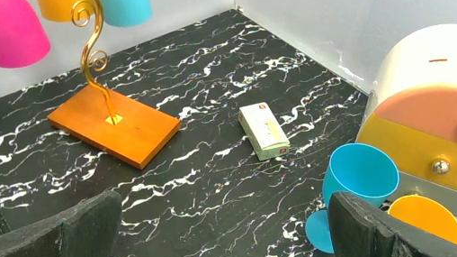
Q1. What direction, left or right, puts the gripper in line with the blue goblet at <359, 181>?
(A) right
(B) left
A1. A

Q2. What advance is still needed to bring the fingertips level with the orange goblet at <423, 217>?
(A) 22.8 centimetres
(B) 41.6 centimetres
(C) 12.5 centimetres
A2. C

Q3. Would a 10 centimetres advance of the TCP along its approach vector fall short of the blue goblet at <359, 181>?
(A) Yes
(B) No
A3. A

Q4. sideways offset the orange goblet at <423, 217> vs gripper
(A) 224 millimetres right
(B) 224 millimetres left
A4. A

